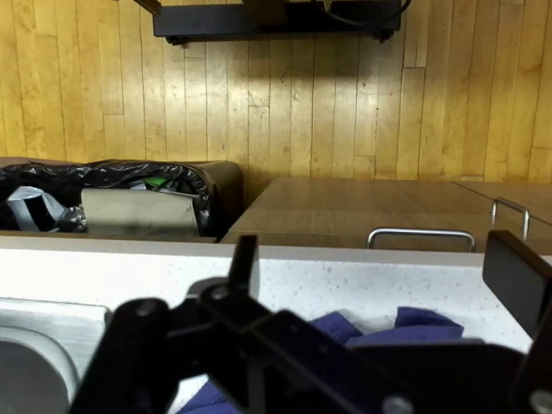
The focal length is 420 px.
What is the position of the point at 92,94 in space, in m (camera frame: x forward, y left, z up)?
(1.185, 0.506, 0.310)

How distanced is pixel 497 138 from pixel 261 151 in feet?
2.029

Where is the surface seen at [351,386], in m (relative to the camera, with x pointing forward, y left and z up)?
(0.075, -0.013, -0.032)

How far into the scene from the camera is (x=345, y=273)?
31.9 cm

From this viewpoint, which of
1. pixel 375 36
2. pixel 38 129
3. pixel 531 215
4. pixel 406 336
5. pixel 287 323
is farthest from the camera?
pixel 38 129

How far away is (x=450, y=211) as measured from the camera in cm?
64.0

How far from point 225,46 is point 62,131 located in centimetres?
51.8

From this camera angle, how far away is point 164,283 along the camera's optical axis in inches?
13.10

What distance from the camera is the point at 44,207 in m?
0.771

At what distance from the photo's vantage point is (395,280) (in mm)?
316

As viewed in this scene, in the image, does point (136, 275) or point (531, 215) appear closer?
point (136, 275)

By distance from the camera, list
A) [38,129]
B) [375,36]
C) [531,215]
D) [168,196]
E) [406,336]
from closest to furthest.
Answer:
1. [406,336]
2. [531,215]
3. [168,196]
4. [375,36]
5. [38,129]

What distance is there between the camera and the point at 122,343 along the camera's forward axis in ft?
0.320

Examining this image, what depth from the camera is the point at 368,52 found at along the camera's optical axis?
1.081 meters

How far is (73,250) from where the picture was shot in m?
0.341

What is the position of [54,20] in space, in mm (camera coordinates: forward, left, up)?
(1165, 597, 505)

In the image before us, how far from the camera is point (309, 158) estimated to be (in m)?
1.139

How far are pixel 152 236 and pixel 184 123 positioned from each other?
50.8 cm

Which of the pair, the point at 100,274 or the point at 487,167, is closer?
the point at 100,274

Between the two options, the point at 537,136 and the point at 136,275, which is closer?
the point at 136,275

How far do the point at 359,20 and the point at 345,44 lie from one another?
0.295 feet

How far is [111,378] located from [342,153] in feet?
3.528

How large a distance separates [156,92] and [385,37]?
24.44 inches
